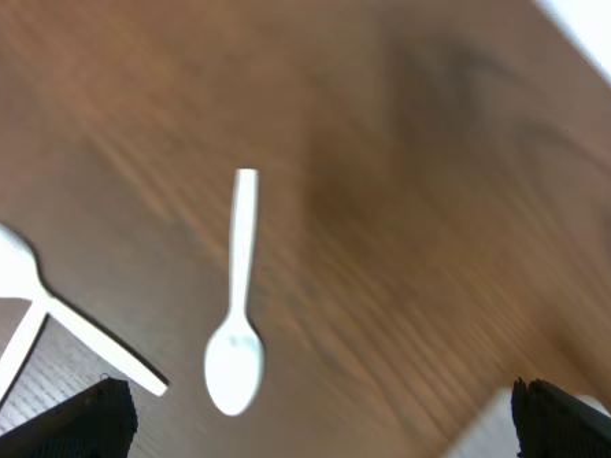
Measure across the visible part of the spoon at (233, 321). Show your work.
True size ≈ 14.5 cm
Opposite edges: (233, 205), (233, 414)
Apparent size = 414 - 205 = 209 px
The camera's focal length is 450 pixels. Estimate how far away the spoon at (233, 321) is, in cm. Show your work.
Depth = focal length · true size / apparent size = 450 · 14.5 / 209 = 31.2 cm
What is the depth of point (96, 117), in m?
0.30
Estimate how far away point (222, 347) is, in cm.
30.3
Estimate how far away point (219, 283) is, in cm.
30.8
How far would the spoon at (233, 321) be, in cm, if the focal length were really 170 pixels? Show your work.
Depth = focal length · true size / apparent size = 170 · 14.5 / 209 = 11.8 cm
